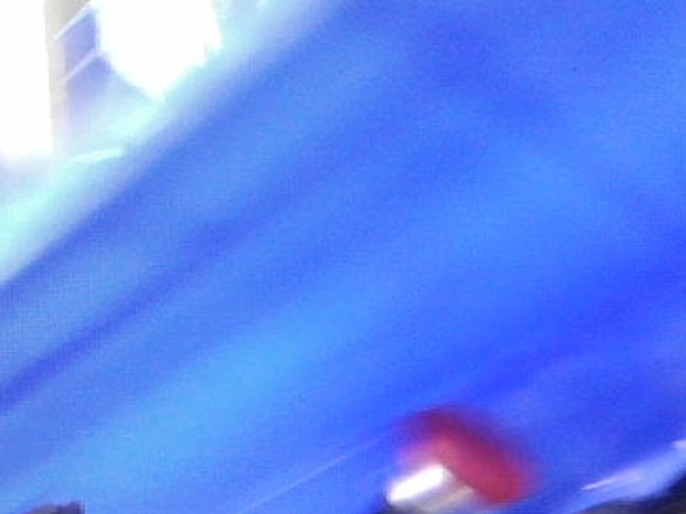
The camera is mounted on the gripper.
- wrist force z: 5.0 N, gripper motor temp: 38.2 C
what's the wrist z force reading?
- 5.0 N
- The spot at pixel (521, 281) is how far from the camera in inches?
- Approximately 10.2 inches.
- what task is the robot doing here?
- Can't tell from this frame, no clear action is visible.
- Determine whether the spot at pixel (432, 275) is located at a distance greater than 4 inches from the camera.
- Yes.
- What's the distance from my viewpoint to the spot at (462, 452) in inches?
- Approximately 10.5 inches.
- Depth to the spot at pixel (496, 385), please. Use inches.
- Approximately 12.2 inches.
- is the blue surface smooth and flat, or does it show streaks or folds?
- It shows diagonal darker and lighter streaks, though the blur makes it hard to say if they're folds.
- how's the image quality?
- Poor: heavily blurred, blown out at top left.
